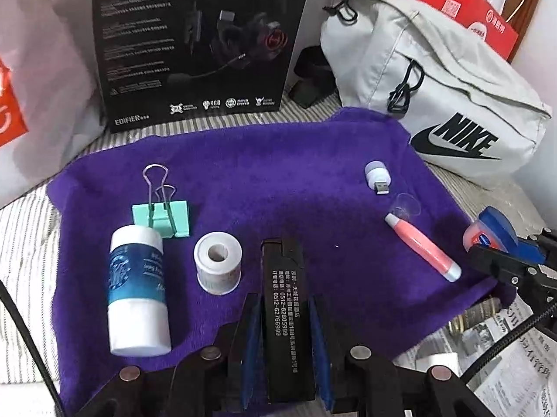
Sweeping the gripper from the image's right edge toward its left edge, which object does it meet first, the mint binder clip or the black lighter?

The black lighter

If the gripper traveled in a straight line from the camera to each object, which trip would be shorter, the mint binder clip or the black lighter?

The black lighter

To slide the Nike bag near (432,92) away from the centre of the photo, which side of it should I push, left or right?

Left

